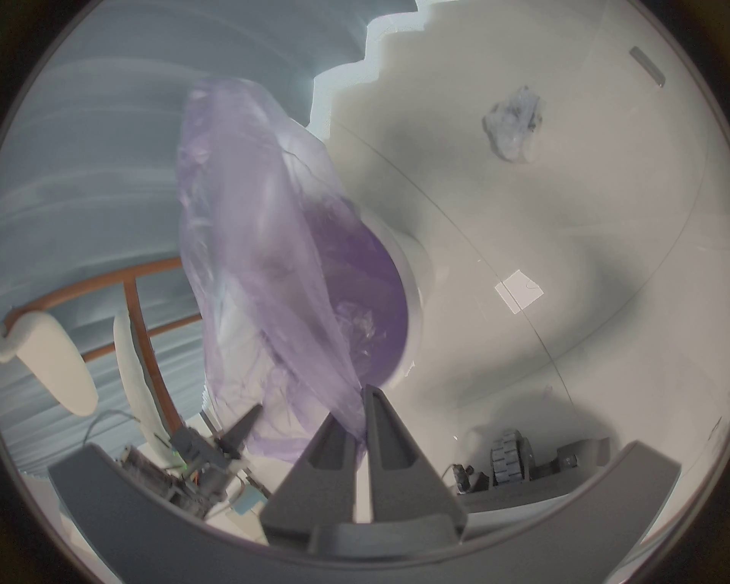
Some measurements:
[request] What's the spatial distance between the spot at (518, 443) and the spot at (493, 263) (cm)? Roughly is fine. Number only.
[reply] 40
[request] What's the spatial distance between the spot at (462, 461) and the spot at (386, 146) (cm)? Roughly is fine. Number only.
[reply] 78
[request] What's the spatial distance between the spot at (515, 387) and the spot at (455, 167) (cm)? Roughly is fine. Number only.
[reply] 43
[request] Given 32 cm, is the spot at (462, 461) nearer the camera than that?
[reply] no
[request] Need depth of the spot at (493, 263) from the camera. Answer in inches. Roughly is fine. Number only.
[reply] 12
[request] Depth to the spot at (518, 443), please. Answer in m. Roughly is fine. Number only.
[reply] 0.29
